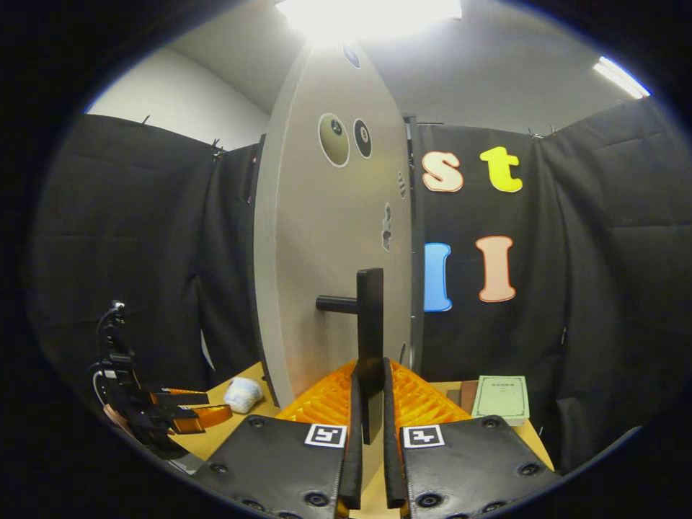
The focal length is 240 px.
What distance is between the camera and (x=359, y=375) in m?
0.108

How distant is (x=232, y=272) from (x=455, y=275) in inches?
38.37

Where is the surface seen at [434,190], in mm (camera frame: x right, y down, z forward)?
(356, -326, 859)

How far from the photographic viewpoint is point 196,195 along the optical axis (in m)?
0.982

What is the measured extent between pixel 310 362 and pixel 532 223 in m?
1.122

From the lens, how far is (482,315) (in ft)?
2.621

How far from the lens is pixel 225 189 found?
3.198 feet

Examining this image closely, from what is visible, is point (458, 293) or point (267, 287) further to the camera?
point (458, 293)

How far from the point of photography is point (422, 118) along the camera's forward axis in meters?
0.940

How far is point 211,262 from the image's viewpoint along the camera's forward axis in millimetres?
987

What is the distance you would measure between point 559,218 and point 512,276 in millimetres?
400

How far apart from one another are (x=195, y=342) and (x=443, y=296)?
1261 mm

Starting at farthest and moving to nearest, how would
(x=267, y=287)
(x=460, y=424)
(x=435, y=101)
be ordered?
1. (x=435, y=101)
2. (x=267, y=287)
3. (x=460, y=424)

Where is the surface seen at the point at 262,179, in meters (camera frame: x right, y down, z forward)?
(-0.042, -0.044, 0.103)

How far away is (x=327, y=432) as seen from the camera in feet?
0.196

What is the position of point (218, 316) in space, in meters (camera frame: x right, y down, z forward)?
(-0.657, 0.318, 1.007)

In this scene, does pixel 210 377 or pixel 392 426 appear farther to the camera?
pixel 210 377

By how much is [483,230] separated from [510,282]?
285 millimetres

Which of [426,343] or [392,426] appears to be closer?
[392,426]

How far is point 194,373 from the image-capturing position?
2.897 feet

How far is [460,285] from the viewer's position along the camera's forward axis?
0.824 meters

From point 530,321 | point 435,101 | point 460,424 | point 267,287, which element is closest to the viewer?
point 460,424

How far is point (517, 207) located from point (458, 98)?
821mm
